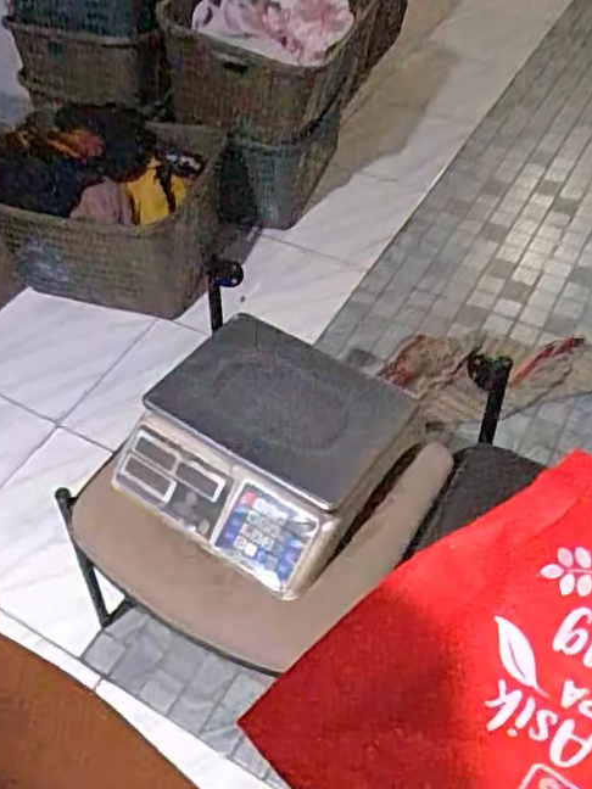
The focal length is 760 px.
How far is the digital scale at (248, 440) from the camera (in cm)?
104.5
